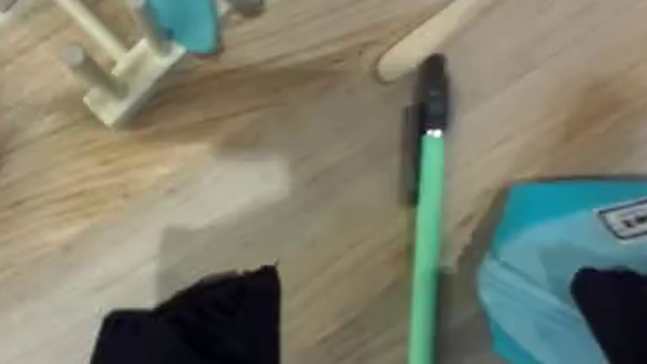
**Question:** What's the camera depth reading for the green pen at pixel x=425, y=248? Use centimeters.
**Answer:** About 27.4 cm

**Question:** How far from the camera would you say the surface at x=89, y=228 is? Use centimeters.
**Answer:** About 26.9 cm

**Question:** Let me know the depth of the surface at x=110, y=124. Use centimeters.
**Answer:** About 25.8 cm

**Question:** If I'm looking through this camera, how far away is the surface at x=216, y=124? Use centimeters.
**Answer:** About 27.5 cm

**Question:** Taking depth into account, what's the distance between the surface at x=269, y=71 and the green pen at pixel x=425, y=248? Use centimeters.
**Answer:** About 10.0 cm

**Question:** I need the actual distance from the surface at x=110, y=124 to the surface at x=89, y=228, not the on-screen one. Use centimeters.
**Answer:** About 4.7 cm

